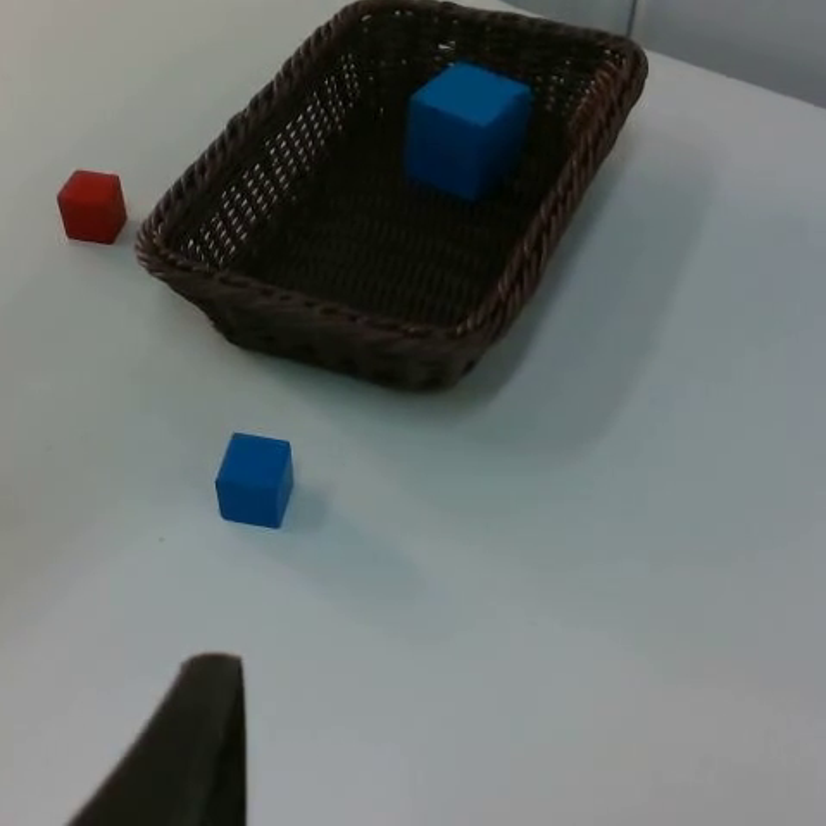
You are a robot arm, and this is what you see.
What's the small cube at (92, 200)'s width? The real width of the small cube at (92, 200) is roughly 3.8 cm.
Please work out how wide the small blue block at (257, 468) is. The span of the small blue block at (257, 468) from edge to edge is 3.4 cm.
how far the basket at (318, 257) from the small cube at (92, 200) The basket at (318, 257) and the small cube at (92, 200) sit about 13.4 cm from each other.
In three-dimensional space, how far apart are the small blue block at (257, 468) and the blue cube at (468, 118)? The small blue block at (257, 468) and the blue cube at (468, 118) sit about 24.1 cm from each other.
What's farther from the viewpoint: the small blue block at (257, 468) or the blue cube at (468, 118)? Depth comparison of the small blue block at (257, 468) and the blue cube at (468, 118): the farther is the blue cube.
